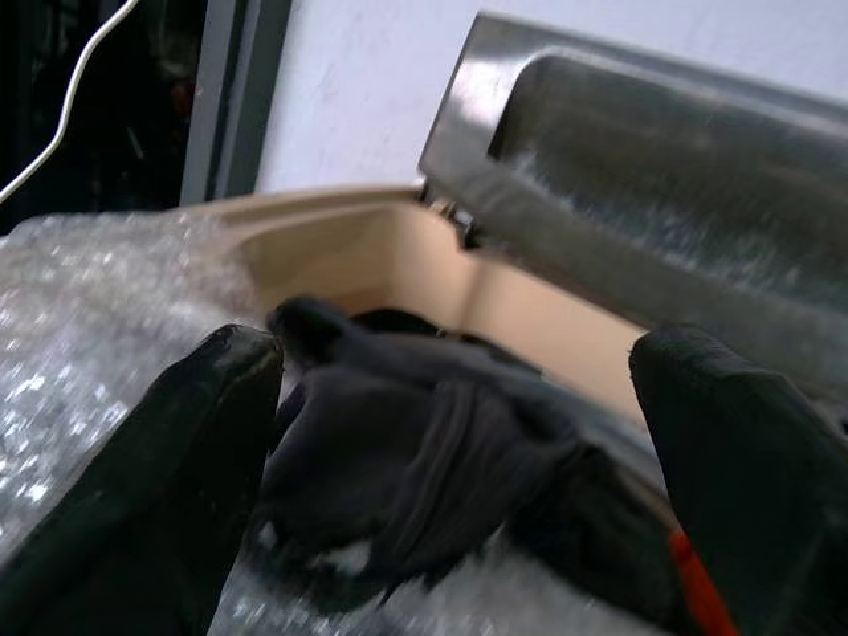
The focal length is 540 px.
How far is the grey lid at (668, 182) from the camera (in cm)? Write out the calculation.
Physical size ≈ 17.4 cm
Endpoints: (621, 314), (708, 72)
Size in pixels = √((708 − 621)² + (314 − 72)²) = 257 px
Depth = focal length × physical size ÷ size in pixels = 540 × 17.4 ÷ 257 = 36.6 cm
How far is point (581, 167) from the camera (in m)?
0.417
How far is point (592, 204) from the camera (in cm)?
41.6
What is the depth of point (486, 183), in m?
0.446
